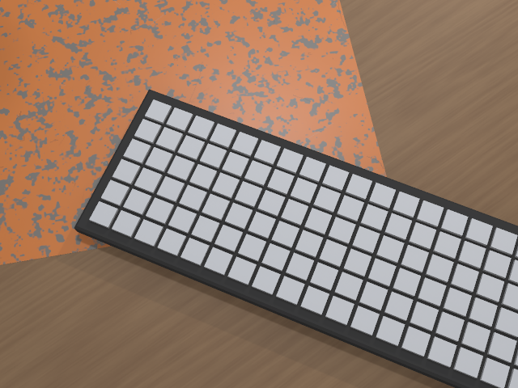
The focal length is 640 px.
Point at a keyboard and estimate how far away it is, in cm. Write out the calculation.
Position in the image: (315, 242)
Endpoints: (291, 319), (354, 166)
Size in the image = √((354 - 291)² + (319 - 166)²) = 165 px
Real size ≈ 12.9 cm
Distance from the camera = focal length × real size / size in the image = 640 × 12.9 / 165 = 50.0 cm
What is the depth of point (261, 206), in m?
0.485
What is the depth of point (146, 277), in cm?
48.3
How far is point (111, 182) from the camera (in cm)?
49.2
